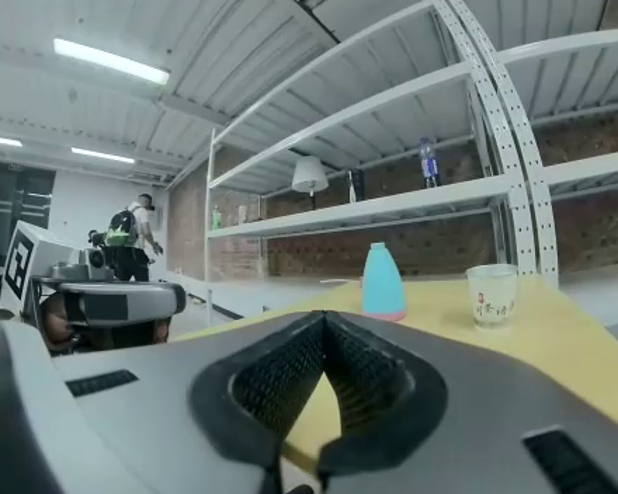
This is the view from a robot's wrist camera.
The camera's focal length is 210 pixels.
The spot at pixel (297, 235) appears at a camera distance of 1.91 m.
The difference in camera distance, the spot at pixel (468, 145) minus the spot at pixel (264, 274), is -1.10 m.
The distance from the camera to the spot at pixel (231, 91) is 2.21 m.
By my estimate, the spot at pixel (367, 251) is 1.46 m from the camera.
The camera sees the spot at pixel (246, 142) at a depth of 1.75 m.
